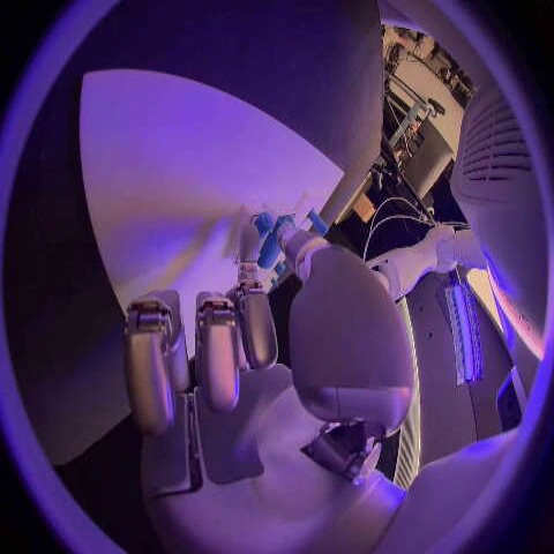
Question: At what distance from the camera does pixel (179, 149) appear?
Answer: Roughly 6.1 cm.

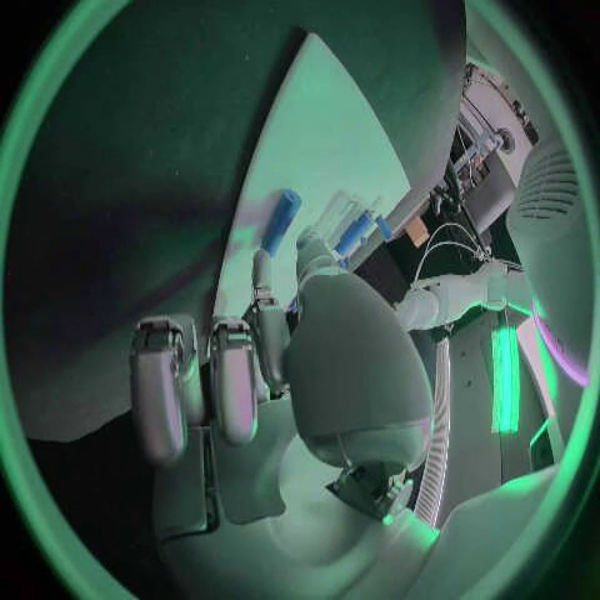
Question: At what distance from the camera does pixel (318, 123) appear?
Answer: Roughly 8.1 cm.

